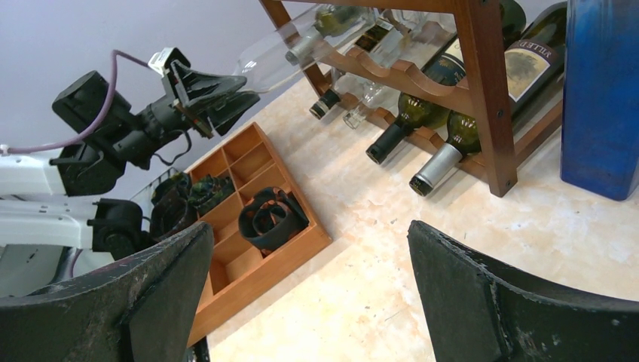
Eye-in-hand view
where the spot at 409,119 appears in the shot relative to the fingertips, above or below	above
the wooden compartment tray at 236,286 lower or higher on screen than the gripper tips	lower
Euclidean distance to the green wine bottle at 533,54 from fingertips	383mm
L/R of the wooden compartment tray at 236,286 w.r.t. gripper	left
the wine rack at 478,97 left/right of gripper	right
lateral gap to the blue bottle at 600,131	246mm to the right
